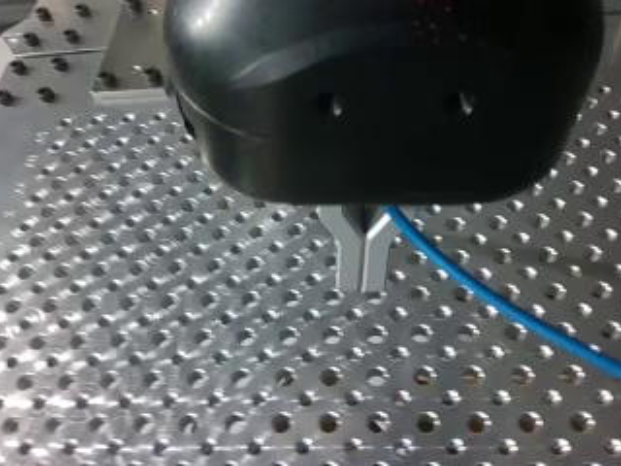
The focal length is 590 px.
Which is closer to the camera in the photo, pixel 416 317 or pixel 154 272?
pixel 416 317

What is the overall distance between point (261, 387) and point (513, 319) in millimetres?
116

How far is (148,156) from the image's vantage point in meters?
0.348

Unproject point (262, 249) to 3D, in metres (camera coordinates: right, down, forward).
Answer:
(-0.024, 0.008, 0.300)

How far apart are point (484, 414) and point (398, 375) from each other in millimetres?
38

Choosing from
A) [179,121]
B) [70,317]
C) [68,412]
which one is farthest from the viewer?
[179,121]

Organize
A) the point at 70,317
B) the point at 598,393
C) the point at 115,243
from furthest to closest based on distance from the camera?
the point at 115,243
the point at 70,317
the point at 598,393

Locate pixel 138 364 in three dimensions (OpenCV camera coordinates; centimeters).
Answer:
(-7.9, 6.1, 27.2)

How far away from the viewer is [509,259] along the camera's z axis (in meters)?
0.281

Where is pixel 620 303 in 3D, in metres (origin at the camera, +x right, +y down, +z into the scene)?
(0.137, 0.031, 0.260)

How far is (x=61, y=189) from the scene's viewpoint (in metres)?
0.341

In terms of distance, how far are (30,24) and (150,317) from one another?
280 mm

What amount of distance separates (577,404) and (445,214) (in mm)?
108

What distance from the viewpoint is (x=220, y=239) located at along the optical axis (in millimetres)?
306

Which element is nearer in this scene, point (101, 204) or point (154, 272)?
point (154, 272)

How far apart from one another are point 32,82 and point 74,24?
6.3 centimetres

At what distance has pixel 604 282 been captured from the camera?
267 mm

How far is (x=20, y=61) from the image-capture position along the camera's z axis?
408mm

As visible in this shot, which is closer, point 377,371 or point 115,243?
point 377,371

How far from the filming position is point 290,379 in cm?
26.1

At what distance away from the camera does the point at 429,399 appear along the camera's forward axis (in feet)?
0.803

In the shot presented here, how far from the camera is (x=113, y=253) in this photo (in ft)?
1.014

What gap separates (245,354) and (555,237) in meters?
0.158
